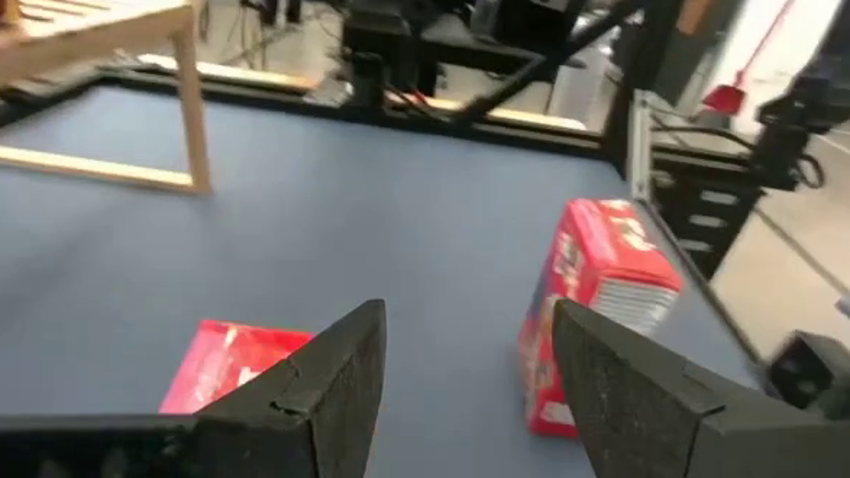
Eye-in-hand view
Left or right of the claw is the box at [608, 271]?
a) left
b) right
b)

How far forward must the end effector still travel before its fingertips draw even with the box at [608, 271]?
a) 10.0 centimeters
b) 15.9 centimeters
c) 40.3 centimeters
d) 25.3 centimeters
a)

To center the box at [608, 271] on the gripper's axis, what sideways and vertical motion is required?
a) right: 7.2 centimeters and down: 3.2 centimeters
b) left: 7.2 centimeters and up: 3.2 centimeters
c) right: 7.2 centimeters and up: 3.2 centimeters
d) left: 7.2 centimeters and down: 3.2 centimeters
a)

